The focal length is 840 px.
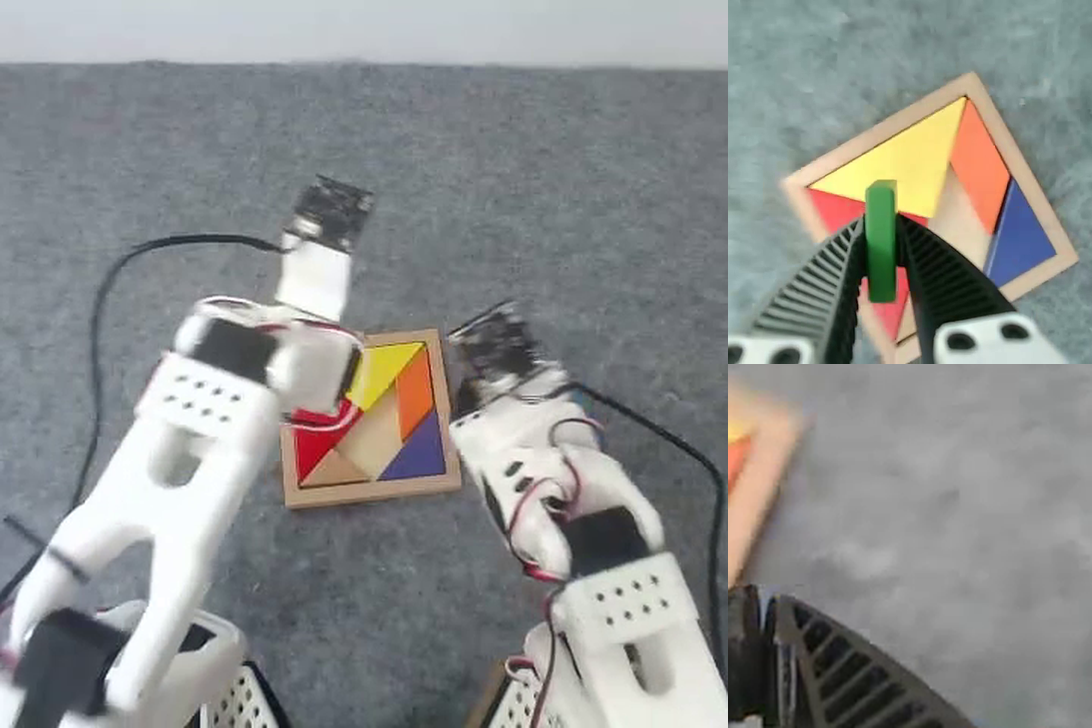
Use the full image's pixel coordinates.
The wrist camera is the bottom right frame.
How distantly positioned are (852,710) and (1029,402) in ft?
0.554

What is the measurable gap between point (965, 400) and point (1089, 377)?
0.043 m

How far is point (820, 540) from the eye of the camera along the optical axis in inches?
8.70

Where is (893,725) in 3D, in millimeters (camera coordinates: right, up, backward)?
(-2, -22, -105)

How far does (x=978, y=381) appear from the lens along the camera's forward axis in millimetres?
253

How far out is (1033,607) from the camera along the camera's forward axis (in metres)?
0.234

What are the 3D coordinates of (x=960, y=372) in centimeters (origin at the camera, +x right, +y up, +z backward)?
(1.5, 5.2, -25.2)

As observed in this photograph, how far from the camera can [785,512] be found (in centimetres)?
22.1

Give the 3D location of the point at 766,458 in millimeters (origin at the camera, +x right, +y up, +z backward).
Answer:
(-37, 23, -214)

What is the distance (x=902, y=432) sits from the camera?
0.240 meters

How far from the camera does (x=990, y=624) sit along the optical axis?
0.749ft

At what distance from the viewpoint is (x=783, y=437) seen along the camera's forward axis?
21.8 centimetres

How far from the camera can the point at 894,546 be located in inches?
8.94

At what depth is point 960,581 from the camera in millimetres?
230
